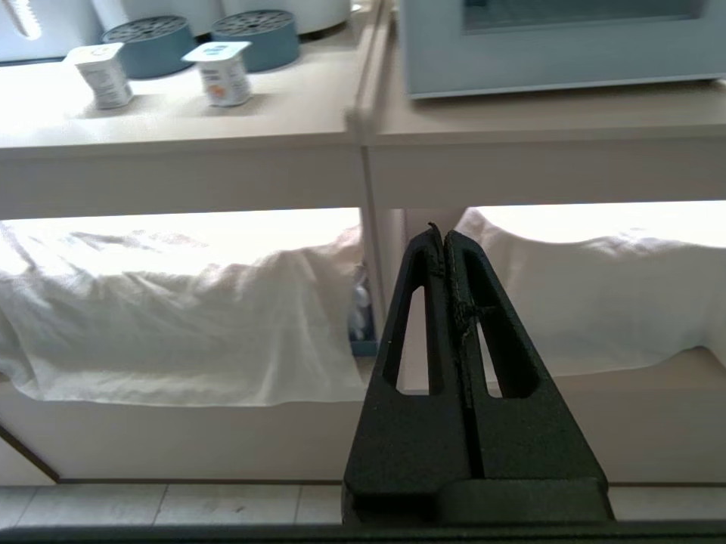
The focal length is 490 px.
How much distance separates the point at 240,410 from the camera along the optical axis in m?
0.958

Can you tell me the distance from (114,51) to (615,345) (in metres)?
0.877

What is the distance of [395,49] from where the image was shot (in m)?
0.699

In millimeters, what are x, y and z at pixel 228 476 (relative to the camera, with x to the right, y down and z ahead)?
(-308, 471, 1166)

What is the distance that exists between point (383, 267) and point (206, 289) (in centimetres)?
36.5

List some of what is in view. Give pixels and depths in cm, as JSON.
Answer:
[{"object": "cups", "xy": [223, 72], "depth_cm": 59.3}]

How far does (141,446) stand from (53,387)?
229 mm

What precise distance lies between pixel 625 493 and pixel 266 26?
1161 mm

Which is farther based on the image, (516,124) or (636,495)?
(636,495)

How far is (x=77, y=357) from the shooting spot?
0.990m

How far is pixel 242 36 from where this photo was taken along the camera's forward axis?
2.234ft

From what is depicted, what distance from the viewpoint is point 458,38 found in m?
0.517

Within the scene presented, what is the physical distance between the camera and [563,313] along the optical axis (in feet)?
2.727

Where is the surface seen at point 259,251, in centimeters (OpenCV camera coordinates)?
(-17.5, -3.6, 87.0)

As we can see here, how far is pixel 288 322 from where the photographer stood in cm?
87.3

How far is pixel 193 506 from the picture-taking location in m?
1.175

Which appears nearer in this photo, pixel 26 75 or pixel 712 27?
pixel 712 27

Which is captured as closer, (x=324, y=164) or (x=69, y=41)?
(x=324, y=164)
